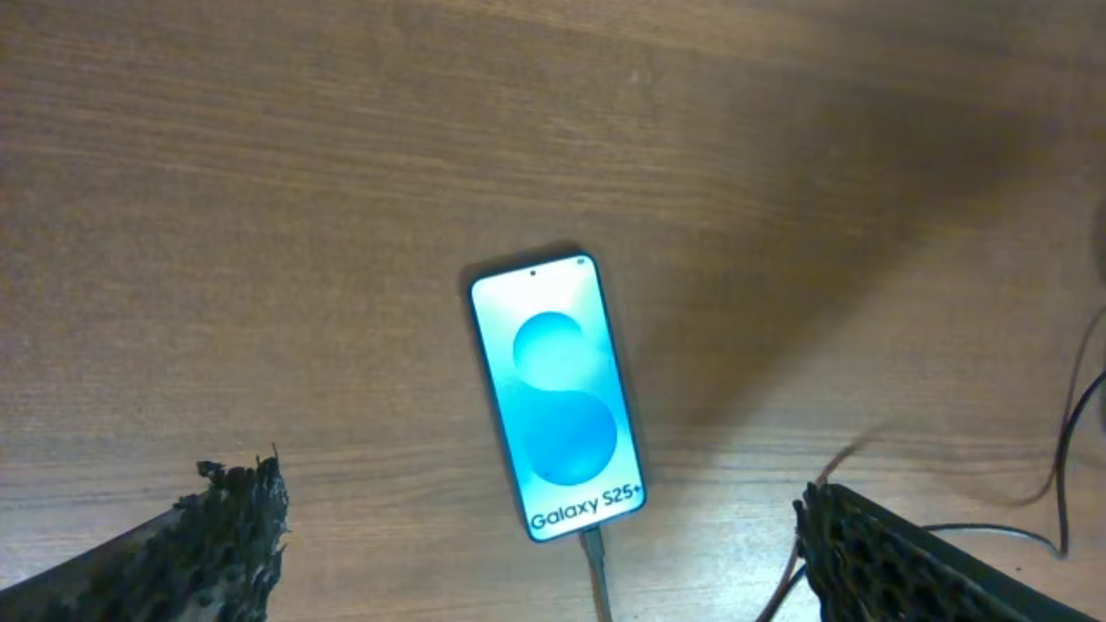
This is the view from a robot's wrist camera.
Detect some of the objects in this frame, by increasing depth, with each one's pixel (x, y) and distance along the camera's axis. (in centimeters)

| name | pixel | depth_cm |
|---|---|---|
| blue smartphone | [557, 386] | 32.0 |
| black charging cable | [591, 539] | 34.0 |
| black charging cable | [1060, 460] | 44.2 |

